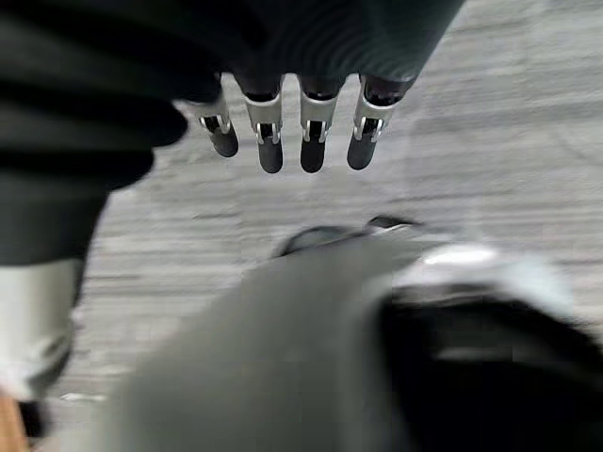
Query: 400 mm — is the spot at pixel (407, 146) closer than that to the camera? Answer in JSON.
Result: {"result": false}
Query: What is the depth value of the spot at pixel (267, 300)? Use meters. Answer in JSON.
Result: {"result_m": 0.180}
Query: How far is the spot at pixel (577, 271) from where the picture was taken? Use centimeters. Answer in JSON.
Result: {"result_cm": 52.2}
